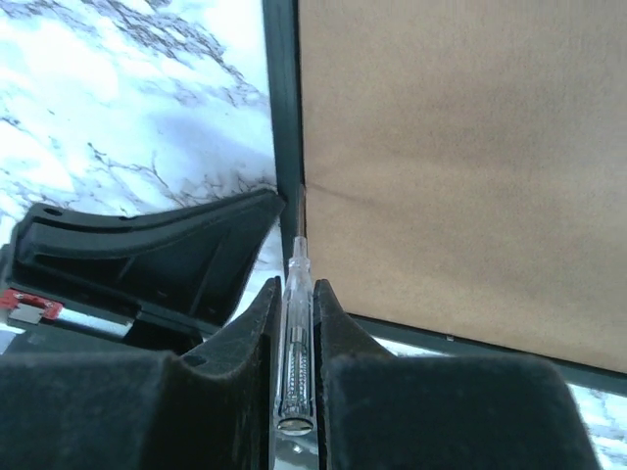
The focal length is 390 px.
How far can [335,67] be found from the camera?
177 millimetres

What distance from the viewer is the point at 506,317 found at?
0.227 meters

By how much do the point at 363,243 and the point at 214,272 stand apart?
88 millimetres

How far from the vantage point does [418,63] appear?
0.165 m

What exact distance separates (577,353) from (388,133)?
17.4 cm

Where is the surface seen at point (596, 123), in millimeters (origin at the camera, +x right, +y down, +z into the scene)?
(116, -47, 157)

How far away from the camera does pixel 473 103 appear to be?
6.59 inches

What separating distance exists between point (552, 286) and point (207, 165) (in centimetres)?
21.5

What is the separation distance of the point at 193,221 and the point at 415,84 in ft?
0.407

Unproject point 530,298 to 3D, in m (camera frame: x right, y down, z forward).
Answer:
(0.121, 0.034, 0.214)

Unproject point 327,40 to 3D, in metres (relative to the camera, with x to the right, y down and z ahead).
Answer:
(0.005, -0.089, 0.172)

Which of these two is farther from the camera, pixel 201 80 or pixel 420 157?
pixel 201 80

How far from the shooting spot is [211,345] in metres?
0.084

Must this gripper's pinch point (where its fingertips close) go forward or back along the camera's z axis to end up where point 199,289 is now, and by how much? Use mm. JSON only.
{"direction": "forward", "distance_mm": 48}

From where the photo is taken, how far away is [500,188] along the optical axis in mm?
185

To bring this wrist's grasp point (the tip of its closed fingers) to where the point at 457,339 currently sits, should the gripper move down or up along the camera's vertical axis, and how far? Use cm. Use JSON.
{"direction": "down", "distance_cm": 4.7}

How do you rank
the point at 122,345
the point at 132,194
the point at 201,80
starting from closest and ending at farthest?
the point at 122,345
the point at 201,80
the point at 132,194

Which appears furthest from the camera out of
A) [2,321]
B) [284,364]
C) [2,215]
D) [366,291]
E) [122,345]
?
[2,215]

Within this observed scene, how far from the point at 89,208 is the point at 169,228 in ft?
0.559

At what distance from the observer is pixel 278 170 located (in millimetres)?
222

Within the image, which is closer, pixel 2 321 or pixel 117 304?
pixel 2 321

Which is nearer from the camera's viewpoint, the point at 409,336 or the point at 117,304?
the point at 117,304

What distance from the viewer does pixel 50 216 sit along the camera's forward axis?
17.3cm

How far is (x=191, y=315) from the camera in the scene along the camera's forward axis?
19.3cm

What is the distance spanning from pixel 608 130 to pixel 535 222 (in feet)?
0.165

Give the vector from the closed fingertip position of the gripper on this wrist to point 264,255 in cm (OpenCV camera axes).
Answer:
(-3.2, -0.7, 12.7)

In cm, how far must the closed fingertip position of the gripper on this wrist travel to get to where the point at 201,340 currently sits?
8.3
